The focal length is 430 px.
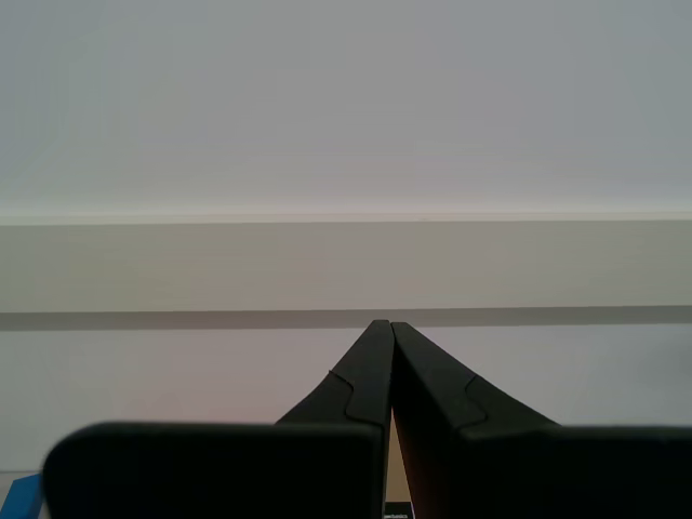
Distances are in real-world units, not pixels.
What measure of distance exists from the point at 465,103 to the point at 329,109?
67 millimetres

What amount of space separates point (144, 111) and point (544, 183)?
213mm

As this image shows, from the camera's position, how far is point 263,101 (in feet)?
0.70

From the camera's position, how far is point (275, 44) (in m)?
0.20

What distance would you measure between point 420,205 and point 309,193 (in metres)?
0.06

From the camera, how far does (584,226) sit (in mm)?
225

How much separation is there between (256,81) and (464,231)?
0.13 meters

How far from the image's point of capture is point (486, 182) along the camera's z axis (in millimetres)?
225

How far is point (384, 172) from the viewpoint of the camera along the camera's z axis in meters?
0.23

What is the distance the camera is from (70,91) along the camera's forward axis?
0.22 m

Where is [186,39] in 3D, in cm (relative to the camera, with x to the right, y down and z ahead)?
(-7.6, -10.5, 20.3)

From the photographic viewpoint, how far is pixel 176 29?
0.658 ft

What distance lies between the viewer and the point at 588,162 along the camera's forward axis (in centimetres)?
22.0

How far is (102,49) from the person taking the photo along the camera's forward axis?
206 mm

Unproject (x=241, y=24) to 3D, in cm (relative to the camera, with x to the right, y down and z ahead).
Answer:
(-4.9, -11.0, 19.8)

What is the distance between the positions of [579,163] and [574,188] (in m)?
0.01

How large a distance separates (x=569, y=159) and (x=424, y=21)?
0.10 meters

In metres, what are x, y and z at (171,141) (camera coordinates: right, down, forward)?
(-0.093, -0.063, 0.228)
